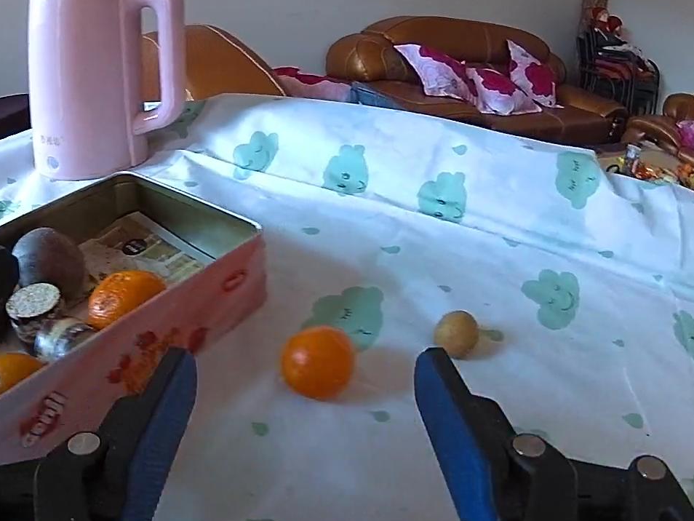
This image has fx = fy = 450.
Would a student be correct in claiming the camera is closer to the loose orange at x=318, y=362 than to the pink kettle?
Yes

For a time-of-flight sensor at the lens, would the pink kettle or the loose orange at x=318, y=362 return its echo later? Answer the loose orange at x=318, y=362 or the pink kettle.
The pink kettle

As a shutter curtain closes across the frame starting from the right, which is hidden last, the pink kettle or the small tan fruit at x=456, y=333?
The pink kettle

With zero at the image's left edge, would a horizontal ruler reading at the pink kettle exceed one at the loose orange at x=318, y=362?
No

Suppose a coordinate system puts the loose orange at x=318, y=362 at a higher x than the small tan fruit at x=456, y=333. Toward which image side, right or left, does x increase?
Left

